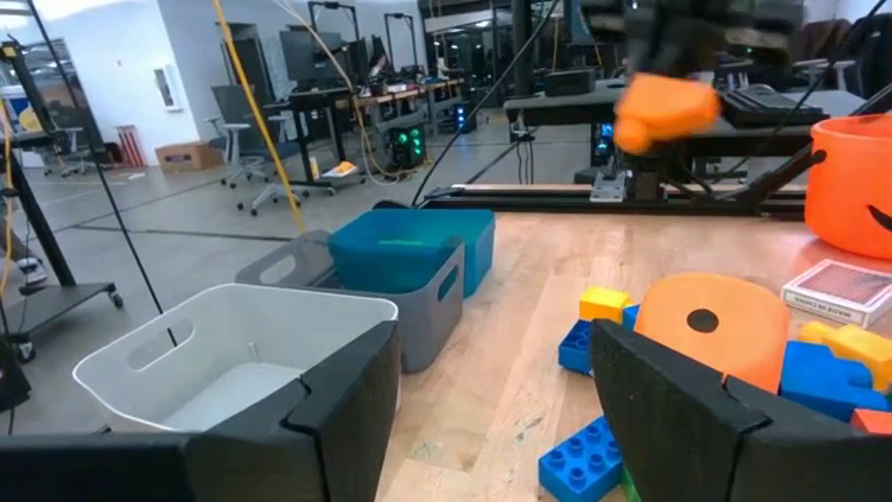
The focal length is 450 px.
Operator: Is the orange soft die near [714, 315] sitting left or right of the fingertips?
[A] right [B] left
Robot: [A]
Operator: Is the white bin near [268, 332] left or right of the robot hand?
[A] left [B] right
Robot: [A]
Operator: How far ahead, along the approach direction, is the white bin near [268, 332] from the gripper fingers?
[A] 38.8cm [B] 26.0cm [C] 86.5cm [D] 58.0cm
Robot: [B]
Operator: Looking down the gripper's axis, how far ahead of the tips is the orange soft die near [714, 315]?
[A] 21.3cm [B] 14.4cm
Robot: [B]
